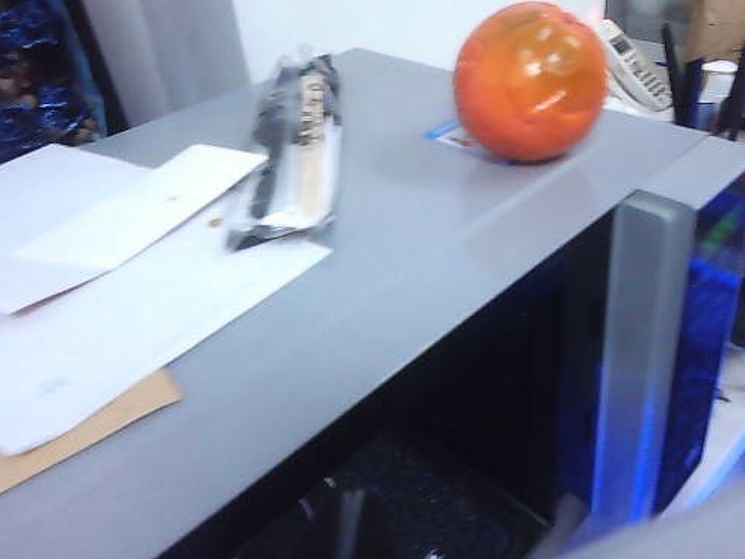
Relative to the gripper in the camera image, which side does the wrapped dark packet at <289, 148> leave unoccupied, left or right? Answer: Right
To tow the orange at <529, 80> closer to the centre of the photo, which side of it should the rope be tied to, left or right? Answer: Left
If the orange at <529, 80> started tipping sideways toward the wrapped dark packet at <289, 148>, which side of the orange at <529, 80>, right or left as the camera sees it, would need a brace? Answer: Left
